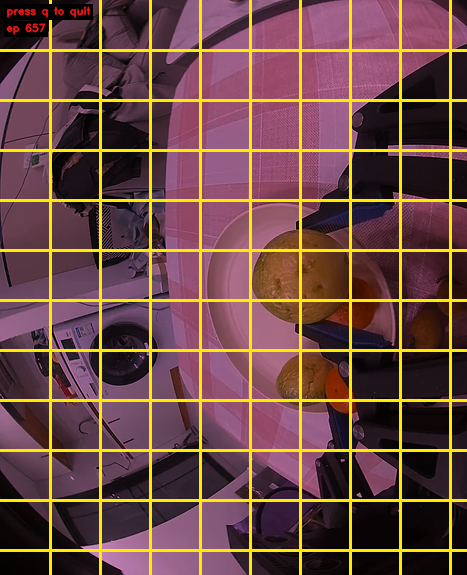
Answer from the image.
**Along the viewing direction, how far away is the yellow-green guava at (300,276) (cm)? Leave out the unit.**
9.2

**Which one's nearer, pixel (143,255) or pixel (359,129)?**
pixel (359,129)

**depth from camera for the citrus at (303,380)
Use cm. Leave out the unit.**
15.1

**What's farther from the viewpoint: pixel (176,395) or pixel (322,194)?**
pixel (176,395)

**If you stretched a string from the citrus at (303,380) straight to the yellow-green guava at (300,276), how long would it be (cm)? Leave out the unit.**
10.1

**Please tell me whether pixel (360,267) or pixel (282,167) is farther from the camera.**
pixel (282,167)

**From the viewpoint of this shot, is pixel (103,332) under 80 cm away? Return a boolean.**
false

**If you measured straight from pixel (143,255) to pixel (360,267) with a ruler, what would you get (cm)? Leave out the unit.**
126.3

